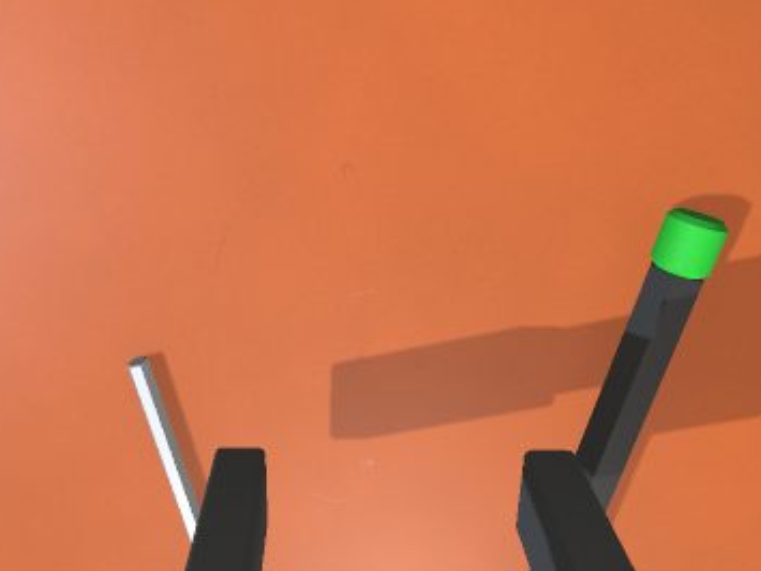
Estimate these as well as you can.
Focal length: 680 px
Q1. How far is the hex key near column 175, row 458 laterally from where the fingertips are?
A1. Left by 39 millimetres

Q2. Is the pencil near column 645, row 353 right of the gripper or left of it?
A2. Right

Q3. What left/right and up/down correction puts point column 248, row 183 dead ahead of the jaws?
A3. Left by 24 millimetres and up by 46 millimetres

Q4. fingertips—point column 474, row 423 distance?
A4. 25 millimetres

